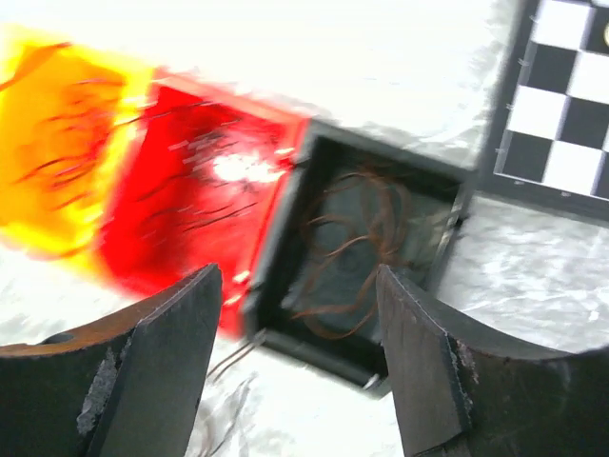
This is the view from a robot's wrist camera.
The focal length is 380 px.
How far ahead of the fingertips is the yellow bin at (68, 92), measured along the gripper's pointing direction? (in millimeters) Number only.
210
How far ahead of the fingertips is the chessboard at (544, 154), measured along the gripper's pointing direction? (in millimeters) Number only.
147
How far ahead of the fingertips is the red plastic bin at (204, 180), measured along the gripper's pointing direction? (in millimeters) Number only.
166
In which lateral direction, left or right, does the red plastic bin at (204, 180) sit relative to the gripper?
left
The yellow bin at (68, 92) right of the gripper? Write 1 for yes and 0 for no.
0
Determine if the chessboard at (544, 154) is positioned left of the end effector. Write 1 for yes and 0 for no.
0
